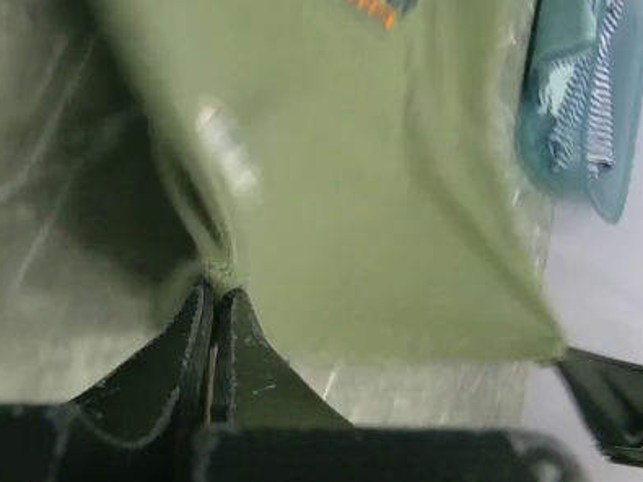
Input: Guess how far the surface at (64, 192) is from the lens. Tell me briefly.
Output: The camera is separated from the surface at (64, 192) by 266mm.
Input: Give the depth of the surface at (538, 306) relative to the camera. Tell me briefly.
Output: The surface at (538, 306) is at a depth of 589mm.
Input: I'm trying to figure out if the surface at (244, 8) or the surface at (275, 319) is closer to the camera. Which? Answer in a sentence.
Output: In the depth comparison of the surface at (244, 8) and the surface at (275, 319), the closer one is the surface at (244, 8).
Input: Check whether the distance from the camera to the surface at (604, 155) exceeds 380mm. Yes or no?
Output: Yes.
